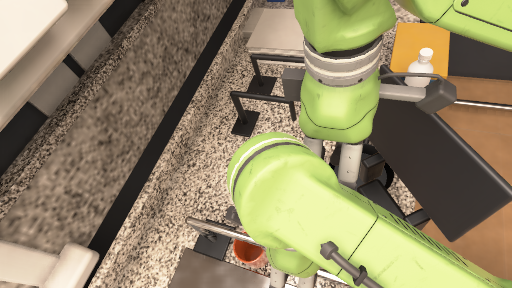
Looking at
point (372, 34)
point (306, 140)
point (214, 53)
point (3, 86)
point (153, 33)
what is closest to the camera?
point (372, 34)

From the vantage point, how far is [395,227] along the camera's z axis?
0.207 m

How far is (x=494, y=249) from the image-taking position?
1403 mm

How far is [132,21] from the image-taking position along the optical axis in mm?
894

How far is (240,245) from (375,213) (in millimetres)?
548

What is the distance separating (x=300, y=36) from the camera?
1.059 metres

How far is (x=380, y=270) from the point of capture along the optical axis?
205 mm

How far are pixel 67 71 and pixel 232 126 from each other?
1.604ft

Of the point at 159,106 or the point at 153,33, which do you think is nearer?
the point at 153,33

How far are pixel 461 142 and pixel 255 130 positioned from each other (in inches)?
27.11

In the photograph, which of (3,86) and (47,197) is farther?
(47,197)

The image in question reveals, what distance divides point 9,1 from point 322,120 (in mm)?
295

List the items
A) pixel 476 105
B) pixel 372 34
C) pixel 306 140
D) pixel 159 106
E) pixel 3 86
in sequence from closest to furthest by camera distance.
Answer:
pixel 372 34 < pixel 306 140 < pixel 3 86 < pixel 159 106 < pixel 476 105

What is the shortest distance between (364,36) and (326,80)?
4.4 cm

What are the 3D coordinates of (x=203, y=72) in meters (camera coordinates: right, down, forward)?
(-0.257, -0.350, 1.452)

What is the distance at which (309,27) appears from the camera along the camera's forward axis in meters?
0.200

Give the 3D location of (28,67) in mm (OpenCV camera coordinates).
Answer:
(-272, -91, 354)

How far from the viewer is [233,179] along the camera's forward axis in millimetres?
236

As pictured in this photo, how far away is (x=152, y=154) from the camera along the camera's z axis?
1.214 metres

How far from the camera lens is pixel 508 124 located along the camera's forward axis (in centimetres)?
170.5

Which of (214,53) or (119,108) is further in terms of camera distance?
(214,53)

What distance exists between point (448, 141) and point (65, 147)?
0.818m

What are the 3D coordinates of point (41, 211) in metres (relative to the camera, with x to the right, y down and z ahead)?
(-0.526, 0.165, 0.727)
